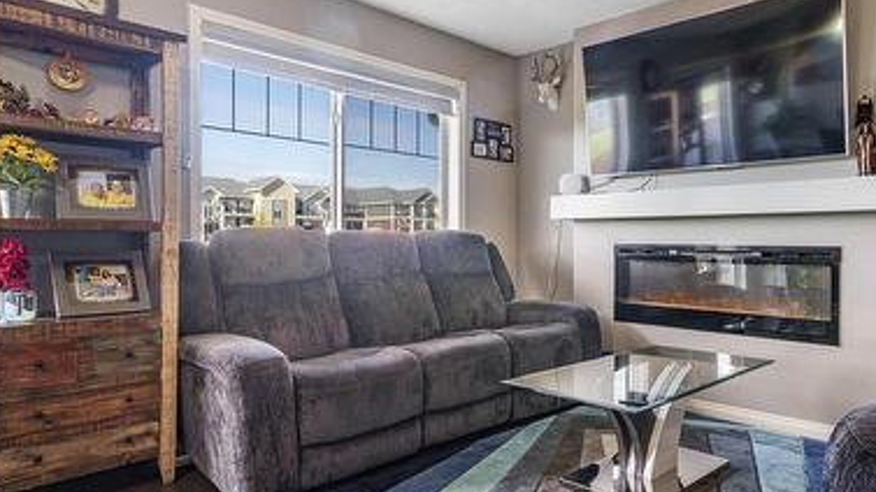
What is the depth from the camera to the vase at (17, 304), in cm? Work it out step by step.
Opposite edges: (0, 306), (37, 306)
True span across the line of sight: about 14.2 cm
Apparent span = 37 - 0 = 37 px
Focal length: about 590 px
Distance from the camera = focal length * true span / apparent span = 590 * 14.2 / 37 = 226.4 cm
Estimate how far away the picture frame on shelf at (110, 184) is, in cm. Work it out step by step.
Opposite edges: (57, 187), (149, 189)
True span across the line of sight: about 37.3 cm
Apparent span = sqrt((149 - 57)^2 + (189 - 187)^2) = 92 px
Distance from the camera = focal length * true span / apparent span = 590 * 37.3 / 92 = 239.2 cm
